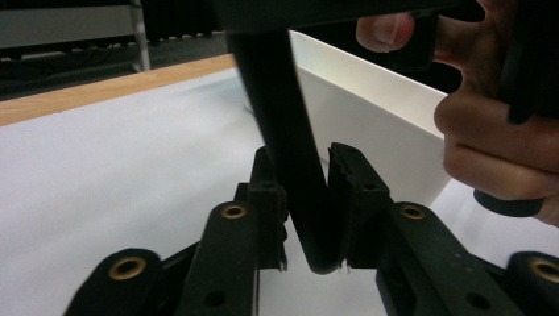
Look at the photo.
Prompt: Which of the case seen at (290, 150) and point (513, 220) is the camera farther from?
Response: Point (513, 220).

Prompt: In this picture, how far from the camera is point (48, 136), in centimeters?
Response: 29.8 cm.

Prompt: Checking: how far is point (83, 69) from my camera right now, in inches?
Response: 67.5 in.

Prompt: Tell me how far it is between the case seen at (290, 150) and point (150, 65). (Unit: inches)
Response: 83.1 in.

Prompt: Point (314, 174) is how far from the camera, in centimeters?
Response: 8.1 cm.

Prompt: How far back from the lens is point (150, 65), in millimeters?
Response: 1898 mm.

